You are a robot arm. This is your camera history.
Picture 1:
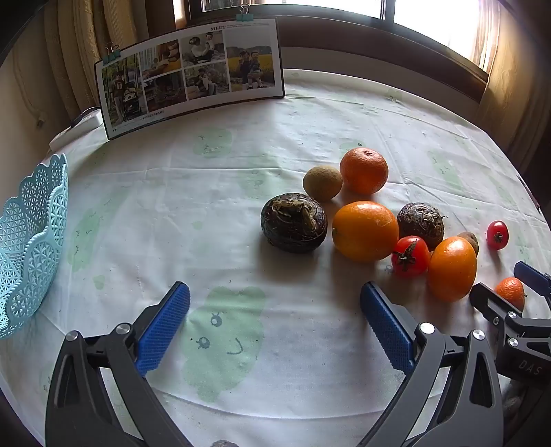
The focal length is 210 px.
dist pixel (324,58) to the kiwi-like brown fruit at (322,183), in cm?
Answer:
61.1
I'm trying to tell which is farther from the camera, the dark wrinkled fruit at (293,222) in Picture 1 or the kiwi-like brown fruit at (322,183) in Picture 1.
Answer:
kiwi-like brown fruit
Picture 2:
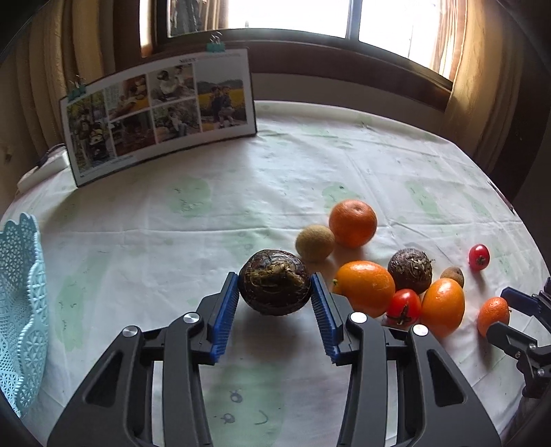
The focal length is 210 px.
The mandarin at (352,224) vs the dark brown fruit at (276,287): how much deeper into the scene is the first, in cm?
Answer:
4.3
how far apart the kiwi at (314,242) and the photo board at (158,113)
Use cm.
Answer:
25.5
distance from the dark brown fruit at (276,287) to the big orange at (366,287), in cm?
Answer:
5.2
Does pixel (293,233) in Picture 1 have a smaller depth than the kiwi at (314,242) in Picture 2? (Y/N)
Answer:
Y
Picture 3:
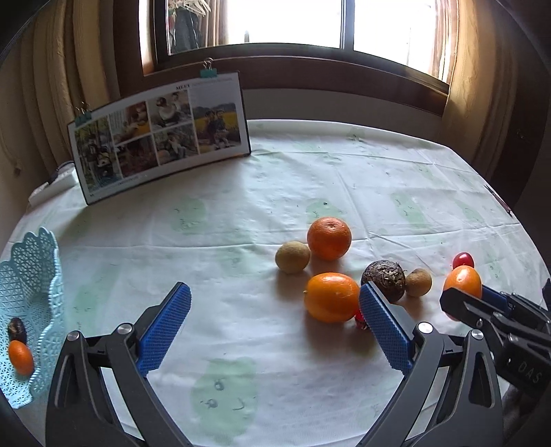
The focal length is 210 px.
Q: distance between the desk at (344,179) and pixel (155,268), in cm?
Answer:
25.6
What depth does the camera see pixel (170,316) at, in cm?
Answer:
8.5
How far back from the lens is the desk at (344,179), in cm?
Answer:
27.8
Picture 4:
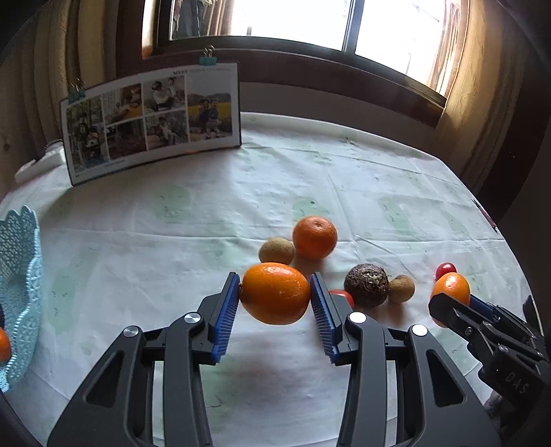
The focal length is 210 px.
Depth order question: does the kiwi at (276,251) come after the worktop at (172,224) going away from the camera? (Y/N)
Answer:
N
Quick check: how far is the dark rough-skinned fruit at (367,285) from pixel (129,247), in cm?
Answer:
21.0
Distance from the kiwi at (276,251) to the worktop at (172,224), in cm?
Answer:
10.8
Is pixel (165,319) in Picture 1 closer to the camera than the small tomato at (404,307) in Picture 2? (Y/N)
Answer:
Y
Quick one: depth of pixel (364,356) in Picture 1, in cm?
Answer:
8.9
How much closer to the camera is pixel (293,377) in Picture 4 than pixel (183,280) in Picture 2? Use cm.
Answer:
2.3
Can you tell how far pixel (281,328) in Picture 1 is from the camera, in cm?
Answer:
10.0
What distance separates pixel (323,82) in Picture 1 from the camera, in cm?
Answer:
32.0
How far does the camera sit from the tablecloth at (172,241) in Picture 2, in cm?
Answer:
15.8
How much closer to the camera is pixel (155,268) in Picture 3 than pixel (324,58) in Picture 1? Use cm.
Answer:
31.5
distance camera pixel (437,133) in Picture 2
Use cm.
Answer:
65.0
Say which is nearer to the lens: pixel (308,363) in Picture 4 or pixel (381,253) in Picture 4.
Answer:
pixel (308,363) in Picture 4
